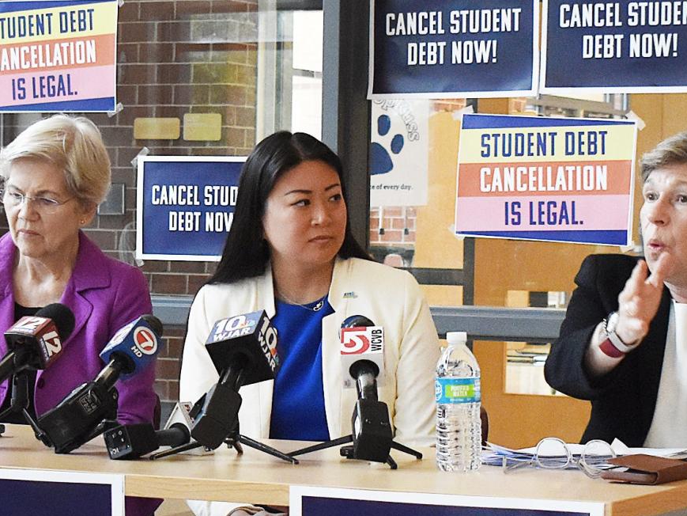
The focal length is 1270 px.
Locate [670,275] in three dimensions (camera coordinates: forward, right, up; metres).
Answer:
(2.77, 0.72, -0.04)

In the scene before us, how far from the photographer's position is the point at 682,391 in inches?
107

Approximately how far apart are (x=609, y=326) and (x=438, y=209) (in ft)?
5.11

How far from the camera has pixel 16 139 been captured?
3.29 metres

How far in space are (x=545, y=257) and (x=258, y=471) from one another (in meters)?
1.92

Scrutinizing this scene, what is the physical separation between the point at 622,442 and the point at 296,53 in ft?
6.88

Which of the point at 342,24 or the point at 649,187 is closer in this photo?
the point at 649,187

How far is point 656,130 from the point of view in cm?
392

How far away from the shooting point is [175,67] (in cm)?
442

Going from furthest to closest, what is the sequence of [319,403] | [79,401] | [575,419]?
[575,419] → [319,403] → [79,401]

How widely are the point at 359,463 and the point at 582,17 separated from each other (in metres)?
2.06

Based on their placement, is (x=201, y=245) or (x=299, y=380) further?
(x=201, y=245)

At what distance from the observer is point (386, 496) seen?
6.85ft

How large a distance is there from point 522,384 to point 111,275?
4.85 ft

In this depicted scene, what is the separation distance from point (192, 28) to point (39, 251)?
4.76 ft

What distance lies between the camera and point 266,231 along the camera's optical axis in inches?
121

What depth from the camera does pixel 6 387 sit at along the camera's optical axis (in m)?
3.15

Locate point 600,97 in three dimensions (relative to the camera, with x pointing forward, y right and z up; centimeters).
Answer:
(397, 81, 50)

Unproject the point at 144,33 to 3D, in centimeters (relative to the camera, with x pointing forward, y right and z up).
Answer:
(445, -70, 79)

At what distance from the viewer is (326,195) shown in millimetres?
3043

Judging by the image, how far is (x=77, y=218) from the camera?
327 cm

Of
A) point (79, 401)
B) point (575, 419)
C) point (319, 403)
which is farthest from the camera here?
point (575, 419)
